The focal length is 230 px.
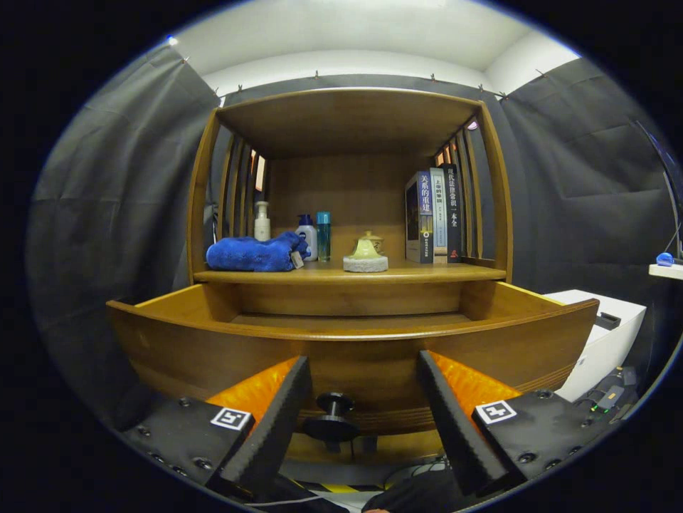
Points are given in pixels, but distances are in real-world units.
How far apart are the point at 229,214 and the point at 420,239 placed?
1.477 ft

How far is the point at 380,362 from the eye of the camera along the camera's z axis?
0.138 meters

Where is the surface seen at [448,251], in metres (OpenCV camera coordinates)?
(0.248, -0.016, 0.501)

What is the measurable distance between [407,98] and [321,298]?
1.687ft

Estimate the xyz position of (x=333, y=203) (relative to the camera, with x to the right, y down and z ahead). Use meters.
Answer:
(-0.027, -0.186, 0.695)

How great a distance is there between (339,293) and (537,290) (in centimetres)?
112.3

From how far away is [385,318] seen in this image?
46.5cm

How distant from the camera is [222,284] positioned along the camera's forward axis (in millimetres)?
425

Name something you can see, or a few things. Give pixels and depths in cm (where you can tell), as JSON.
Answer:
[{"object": "knob", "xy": [333, 417]}, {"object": "drawer", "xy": [356, 335], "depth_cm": 14.0}]

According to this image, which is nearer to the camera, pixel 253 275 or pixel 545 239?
pixel 253 275

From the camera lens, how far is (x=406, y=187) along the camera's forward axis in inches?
25.09

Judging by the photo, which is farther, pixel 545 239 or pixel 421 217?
pixel 545 239

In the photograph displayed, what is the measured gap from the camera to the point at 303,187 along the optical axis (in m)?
0.698

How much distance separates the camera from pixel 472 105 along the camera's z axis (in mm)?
324

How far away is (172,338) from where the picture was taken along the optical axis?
150mm

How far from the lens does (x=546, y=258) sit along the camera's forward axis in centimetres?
87.6

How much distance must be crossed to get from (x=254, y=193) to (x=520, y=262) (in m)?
1.202

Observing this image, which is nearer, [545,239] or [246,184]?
[246,184]
